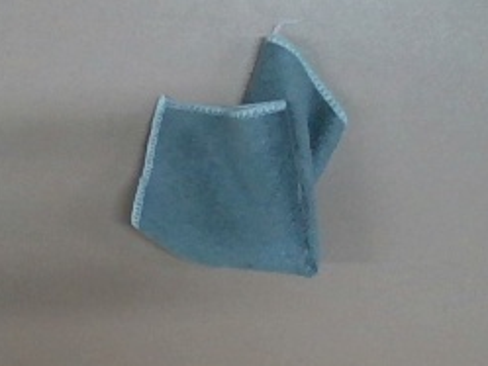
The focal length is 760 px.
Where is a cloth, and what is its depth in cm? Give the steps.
Position in the image: (226, 188)
Edge pixels: (220, 265), (263, 41)
Apparent size = sqrt((263 - 220)^2 + (265 - 41)^2) = 228 px
Physical size ≈ 15.3 cm
Distance from the camera = focal length * physical size / apparent size = 760 * 15.3 / 228 = 51.0 cm
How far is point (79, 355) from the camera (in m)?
0.567
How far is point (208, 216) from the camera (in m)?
0.510
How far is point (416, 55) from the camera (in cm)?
49.4
